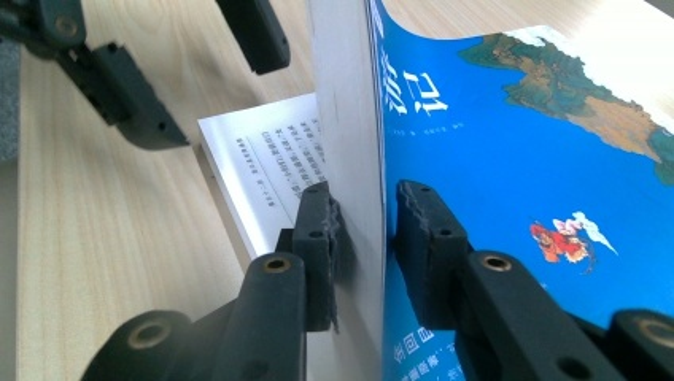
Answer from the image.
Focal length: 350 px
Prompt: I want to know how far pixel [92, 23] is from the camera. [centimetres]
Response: About 21.4 cm.

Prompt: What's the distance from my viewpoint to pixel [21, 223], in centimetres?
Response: About 13.4 cm.

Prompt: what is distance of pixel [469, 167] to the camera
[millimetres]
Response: About 193 mm.

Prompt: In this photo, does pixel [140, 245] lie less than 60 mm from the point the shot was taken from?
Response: No.

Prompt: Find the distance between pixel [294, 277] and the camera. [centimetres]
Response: About 6.4 cm.

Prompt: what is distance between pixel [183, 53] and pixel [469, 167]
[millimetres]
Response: About 185 mm.

